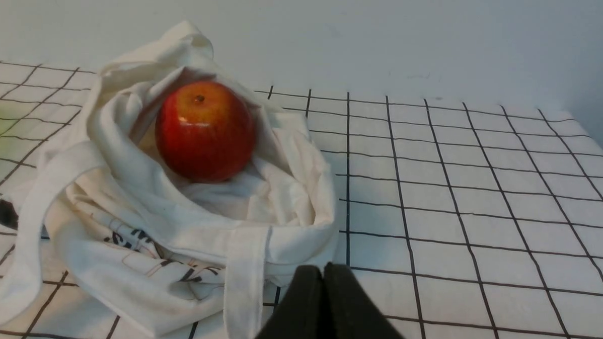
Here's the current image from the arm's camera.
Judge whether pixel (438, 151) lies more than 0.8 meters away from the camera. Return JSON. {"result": false}
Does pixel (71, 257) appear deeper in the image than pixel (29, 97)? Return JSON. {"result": false}
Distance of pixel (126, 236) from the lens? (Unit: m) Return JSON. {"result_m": 0.294}
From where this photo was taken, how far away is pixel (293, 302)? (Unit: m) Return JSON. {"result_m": 0.093}
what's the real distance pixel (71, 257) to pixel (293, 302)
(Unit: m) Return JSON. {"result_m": 0.221}
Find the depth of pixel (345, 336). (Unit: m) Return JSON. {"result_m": 0.081}
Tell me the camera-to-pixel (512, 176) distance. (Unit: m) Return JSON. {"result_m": 0.457}
